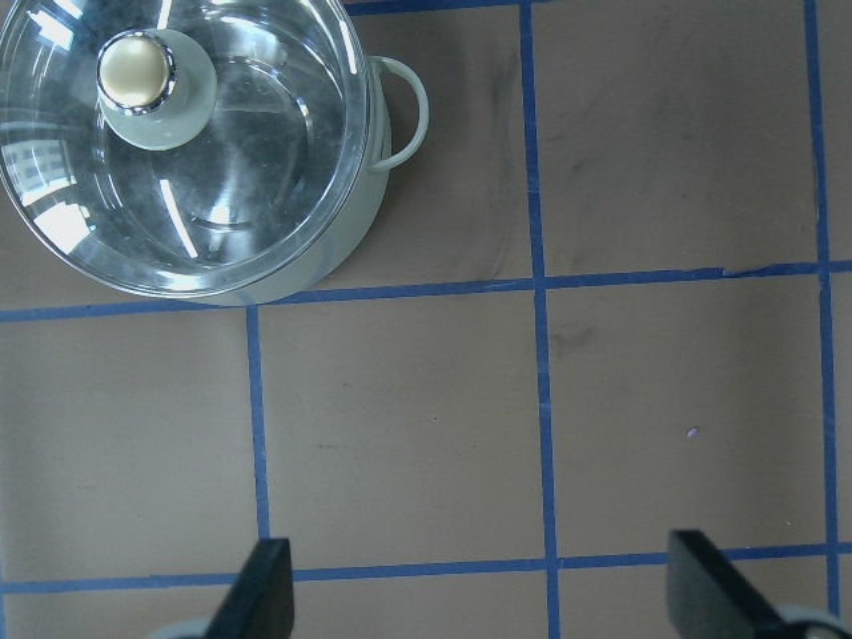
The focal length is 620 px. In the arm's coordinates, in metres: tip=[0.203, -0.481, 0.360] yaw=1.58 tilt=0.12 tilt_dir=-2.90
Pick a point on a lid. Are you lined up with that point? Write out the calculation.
Lid: at (184, 136)
Going straight down, the gripper lands at: (457, 398)
Offset right in the picture ~ -0.154 m
Offset up in the picture ~ 0.170 m
Picture right, in the arm's axes = (cos(yaw), sin(yaw)) = (cos(1.58), sin(1.58)) = (-0.009, 1.000)
Picture up, in the arm's axes = (-sin(yaw), cos(yaw)) = (-1.000, -0.009)
Move = offset right * picture right + offset up * picture up = -0.154 * (-0.009, 1.000) + 0.170 * (-1.000, -0.009) = (-0.169, -0.156) m
Target = tip + move = (0.203, -0.481) + (-0.169, -0.156) = (0.034, -0.637) m
Distance to move = sqrt((-0.169)**2 + (-0.156)**2) = 0.230 m
Lined up (within 0.02 m)? 0.230 >= 0.02, so no
